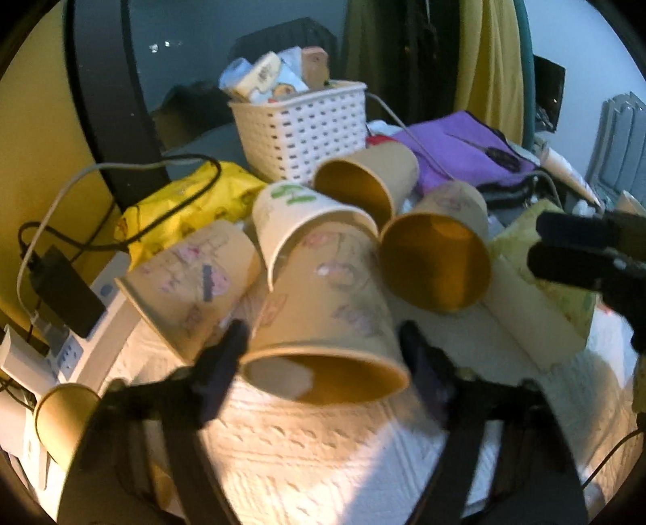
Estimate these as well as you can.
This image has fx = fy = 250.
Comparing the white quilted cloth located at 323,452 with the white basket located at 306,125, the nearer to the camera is the white quilted cloth.
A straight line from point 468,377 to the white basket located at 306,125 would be 186 mm long.
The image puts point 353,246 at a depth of 117 mm.
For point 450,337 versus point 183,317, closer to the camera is point 183,317.
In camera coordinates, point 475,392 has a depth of 61 mm.
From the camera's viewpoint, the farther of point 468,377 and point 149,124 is point 149,124.
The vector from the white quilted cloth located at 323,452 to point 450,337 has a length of 104 mm.
